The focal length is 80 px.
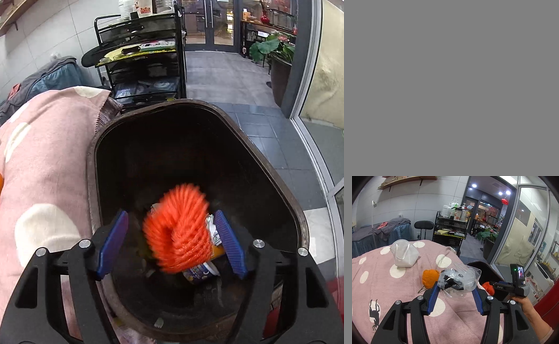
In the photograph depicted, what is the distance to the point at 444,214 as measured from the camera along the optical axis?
839mm

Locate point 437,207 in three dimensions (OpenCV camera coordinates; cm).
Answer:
(-29.5, -86.8, 101.0)

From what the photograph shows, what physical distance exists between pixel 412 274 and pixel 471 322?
246mm

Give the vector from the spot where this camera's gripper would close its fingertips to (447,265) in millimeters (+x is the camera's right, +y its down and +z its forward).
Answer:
(-32, -26, 180)

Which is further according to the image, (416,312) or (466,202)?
(466,202)

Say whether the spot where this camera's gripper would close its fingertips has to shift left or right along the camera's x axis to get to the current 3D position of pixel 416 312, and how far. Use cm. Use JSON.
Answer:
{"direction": "left", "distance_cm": 3.5}

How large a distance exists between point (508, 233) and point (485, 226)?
2.619m

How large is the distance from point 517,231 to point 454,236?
1.553m

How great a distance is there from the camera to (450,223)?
77.2cm

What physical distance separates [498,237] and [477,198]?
334.5cm

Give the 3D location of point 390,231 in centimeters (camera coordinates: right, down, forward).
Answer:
(-68.7, -33.0, 57.7)

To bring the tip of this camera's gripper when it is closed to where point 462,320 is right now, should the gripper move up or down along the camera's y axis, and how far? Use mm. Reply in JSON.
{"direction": "down", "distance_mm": 106}

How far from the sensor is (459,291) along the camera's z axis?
0.365 feet

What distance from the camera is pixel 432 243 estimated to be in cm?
41.4

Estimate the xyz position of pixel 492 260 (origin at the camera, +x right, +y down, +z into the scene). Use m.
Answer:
(0.868, -0.057, 1.724)

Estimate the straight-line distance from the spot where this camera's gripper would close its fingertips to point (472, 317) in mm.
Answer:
116

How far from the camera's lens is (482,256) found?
2389mm

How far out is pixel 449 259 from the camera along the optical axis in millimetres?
337

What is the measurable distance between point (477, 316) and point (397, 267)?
0.313 meters

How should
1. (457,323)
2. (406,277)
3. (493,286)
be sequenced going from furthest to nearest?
(493,286) → (406,277) → (457,323)

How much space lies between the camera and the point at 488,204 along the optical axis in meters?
3.336

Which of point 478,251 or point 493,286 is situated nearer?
point 493,286

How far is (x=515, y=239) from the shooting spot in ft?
4.578

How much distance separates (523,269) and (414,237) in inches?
60.32

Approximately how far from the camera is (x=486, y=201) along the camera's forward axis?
3.194m

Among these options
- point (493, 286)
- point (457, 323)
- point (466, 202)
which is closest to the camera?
point (457, 323)
